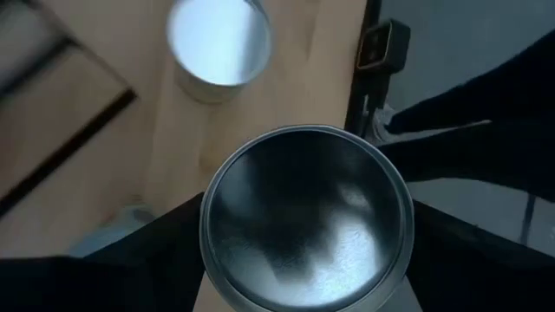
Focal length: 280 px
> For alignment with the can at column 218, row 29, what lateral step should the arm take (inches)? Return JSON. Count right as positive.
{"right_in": -1.9}
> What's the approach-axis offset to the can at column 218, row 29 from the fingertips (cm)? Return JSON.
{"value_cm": 9.9}
